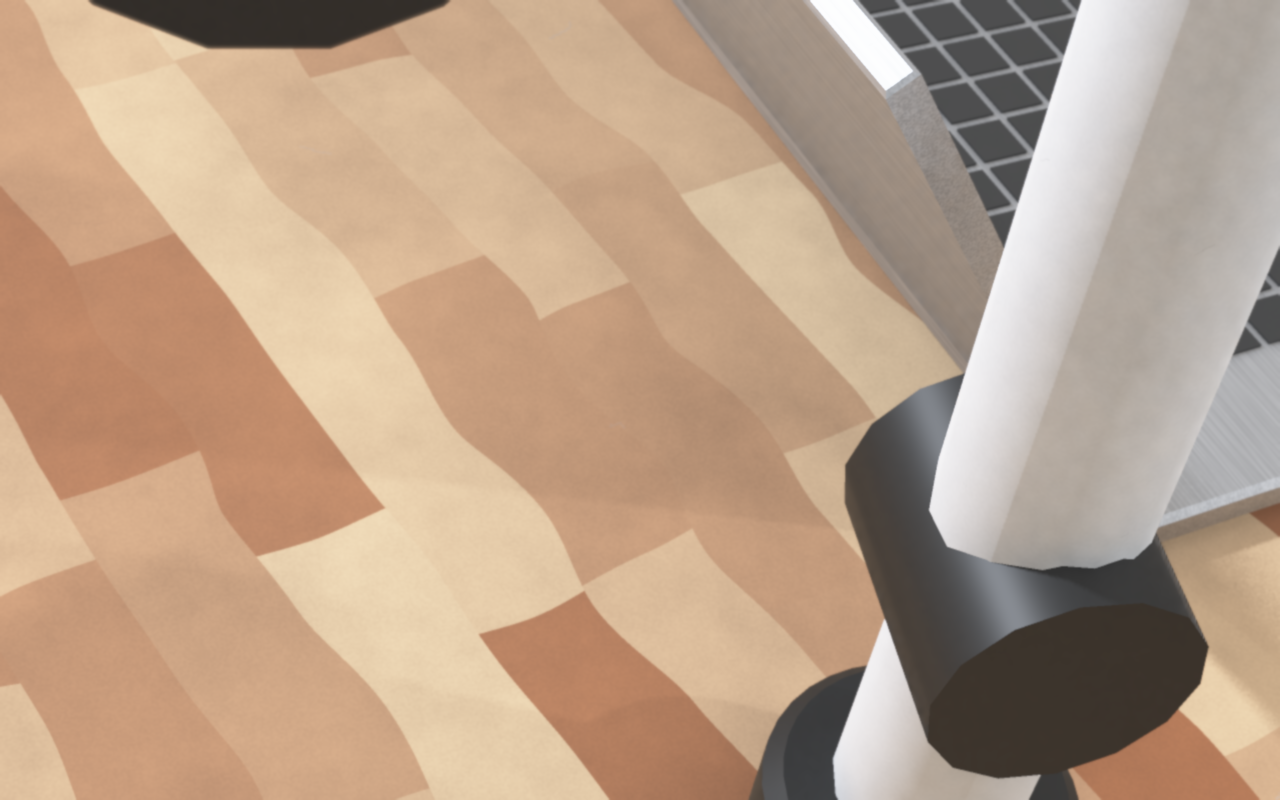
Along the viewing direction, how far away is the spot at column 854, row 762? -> ~48.3 cm.
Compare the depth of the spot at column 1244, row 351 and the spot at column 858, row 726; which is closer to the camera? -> The spot at column 858, row 726.
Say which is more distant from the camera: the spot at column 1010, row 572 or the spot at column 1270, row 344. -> The spot at column 1270, row 344.
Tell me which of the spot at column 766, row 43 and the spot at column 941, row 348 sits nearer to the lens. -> The spot at column 766, row 43.
